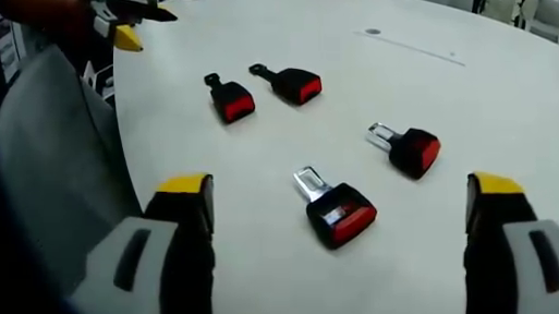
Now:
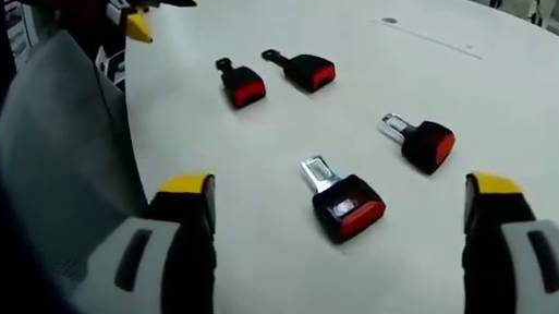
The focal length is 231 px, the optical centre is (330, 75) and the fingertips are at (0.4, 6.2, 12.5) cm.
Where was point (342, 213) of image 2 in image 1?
[335, 219]
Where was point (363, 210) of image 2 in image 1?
[355, 216]
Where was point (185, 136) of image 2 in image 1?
[176, 152]
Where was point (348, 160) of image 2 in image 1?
[337, 170]
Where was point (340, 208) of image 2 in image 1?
[333, 215]
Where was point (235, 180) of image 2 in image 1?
[229, 192]
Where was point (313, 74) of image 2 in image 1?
[300, 88]
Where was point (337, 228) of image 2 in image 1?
[331, 234]
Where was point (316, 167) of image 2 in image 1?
[308, 177]
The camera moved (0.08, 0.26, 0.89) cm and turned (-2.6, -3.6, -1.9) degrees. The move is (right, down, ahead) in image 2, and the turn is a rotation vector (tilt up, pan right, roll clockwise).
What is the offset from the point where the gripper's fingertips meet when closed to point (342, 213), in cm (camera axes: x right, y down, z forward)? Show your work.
Match in image 1: (335, 219)
Lens distortion: too large to triangulate
Depth ≈ 15.3 cm
Right of the camera ≈ 0.9 cm
Down from the camera ≈ 10.4 cm
Offset = (right, down, depth) − fingertips = (0.9, 10.4, 15.3) − (0.4, 6.2, 12.5) = (0.5, 4.2, 2.8) cm
Between the fingers? no
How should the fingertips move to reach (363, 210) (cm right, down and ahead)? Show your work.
Match in image 1: (355, 216)
Lens distortion: too large to triangulate
Depth ≈ 15.4 cm
Right of the camera ≈ 2.5 cm
Down from the camera ≈ 10.4 cm
Offset = (right, down, depth) − fingertips = (2.5, 10.4, 15.4) − (0.4, 6.2, 12.5) = (2.1, 4.2, 2.9) cm
Between the fingers? no
